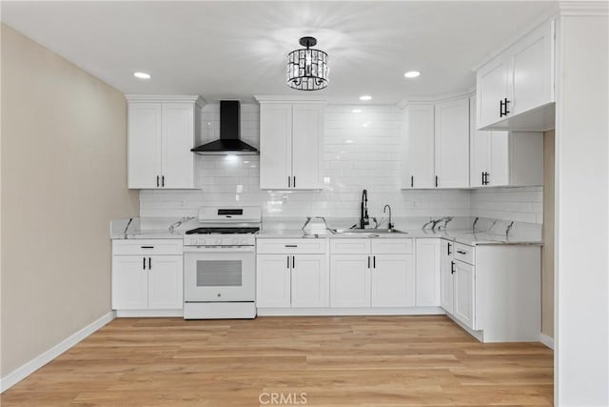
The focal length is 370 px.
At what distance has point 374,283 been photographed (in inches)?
165

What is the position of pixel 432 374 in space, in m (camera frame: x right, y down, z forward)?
(0.97, 1.29, 2.83)

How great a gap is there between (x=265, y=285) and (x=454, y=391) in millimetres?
2178

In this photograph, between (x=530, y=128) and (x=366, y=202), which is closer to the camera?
(x=530, y=128)

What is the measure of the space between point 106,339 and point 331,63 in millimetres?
3320

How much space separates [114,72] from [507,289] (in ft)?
13.9

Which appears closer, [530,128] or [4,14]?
[4,14]

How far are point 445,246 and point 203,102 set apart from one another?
3.30 meters

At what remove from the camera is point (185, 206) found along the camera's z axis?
4746mm

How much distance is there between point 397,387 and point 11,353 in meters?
2.74

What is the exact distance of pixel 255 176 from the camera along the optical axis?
187 inches

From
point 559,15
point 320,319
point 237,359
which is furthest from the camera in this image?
point 320,319

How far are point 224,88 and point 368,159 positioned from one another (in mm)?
1979

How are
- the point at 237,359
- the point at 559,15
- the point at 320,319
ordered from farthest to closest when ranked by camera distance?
the point at 320,319 > the point at 237,359 > the point at 559,15

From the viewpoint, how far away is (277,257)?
164 inches

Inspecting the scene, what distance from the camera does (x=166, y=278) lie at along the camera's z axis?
4.16 meters

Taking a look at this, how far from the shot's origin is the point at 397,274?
420 centimetres

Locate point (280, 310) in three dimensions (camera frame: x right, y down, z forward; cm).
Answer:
(-27, 120, 421)

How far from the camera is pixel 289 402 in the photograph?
2441 millimetres

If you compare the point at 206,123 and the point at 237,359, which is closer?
the point at 237,359

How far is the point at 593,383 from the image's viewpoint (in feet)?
7.66

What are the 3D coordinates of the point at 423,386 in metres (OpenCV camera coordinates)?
(0.85, 1.29, 2.65)

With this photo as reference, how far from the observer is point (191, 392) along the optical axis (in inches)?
102
